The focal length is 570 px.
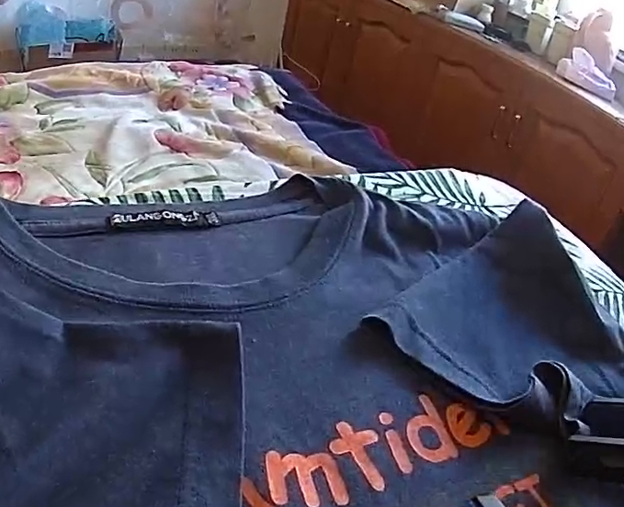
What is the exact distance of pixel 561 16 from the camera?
1.53 metres

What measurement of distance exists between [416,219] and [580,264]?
0.13 m

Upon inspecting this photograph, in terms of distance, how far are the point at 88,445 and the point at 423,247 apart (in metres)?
0.23

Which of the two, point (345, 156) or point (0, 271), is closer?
point (0, 271)

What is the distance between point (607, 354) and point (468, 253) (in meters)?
0.10

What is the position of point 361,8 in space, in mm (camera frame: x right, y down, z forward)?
(188, -818, 1770)

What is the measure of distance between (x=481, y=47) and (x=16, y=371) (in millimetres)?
1505

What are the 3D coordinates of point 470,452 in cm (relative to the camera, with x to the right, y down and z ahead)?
(6.7, 7.9, 21.8)

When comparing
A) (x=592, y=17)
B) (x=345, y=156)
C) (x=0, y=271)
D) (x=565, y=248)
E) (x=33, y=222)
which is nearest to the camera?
(x=0, y=271)

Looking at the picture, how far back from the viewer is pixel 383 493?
190 millimetres

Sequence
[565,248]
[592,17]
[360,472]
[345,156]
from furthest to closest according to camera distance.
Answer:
[592,17], [345,156], [565,248], [360,472]

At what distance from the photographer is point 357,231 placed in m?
0.32

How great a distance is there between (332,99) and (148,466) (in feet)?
6.16

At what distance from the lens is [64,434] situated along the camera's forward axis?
0.556 ft

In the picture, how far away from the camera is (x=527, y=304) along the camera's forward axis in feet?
1.03

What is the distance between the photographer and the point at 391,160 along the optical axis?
3.600ft

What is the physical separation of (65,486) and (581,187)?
4.349ft

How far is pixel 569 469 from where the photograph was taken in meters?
0.22

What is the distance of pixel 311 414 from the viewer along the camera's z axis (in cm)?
21.1

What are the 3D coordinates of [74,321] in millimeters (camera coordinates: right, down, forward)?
(-97, 26, 217)

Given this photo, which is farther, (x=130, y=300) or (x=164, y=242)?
(x=164, y=242)

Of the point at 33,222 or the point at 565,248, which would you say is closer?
the point at 33,222

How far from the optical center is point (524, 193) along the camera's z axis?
1.37m
